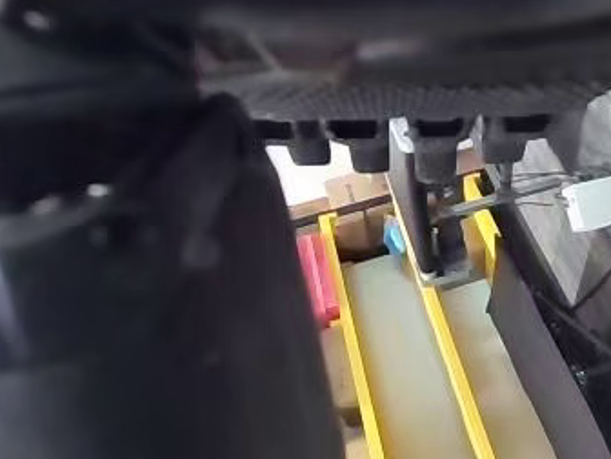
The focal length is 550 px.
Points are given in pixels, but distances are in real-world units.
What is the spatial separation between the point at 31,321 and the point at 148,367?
11 mm

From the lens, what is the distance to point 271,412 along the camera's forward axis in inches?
2.57

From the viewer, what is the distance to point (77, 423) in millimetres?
52

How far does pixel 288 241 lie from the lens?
0.232 ft

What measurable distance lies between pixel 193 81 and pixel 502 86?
0.119 feet

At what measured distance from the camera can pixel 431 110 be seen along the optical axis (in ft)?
0.253

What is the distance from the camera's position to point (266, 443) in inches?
2.55

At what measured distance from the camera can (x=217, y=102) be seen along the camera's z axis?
0.061 metres

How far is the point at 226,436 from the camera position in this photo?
0.060 m

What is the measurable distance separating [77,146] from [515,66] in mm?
47

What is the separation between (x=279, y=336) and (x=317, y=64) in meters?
0.032

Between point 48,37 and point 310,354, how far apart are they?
47 millimetres

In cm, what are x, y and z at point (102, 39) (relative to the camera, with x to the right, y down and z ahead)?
(-2.0, -1.9, 5.5)

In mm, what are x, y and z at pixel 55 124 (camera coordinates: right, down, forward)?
(-24, -10, 55)

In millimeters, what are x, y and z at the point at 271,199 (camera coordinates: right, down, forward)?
(-4, -4, 67)

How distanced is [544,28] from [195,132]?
0.037 metres

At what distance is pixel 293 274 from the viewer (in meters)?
0.071

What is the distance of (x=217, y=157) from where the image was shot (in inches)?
2.34
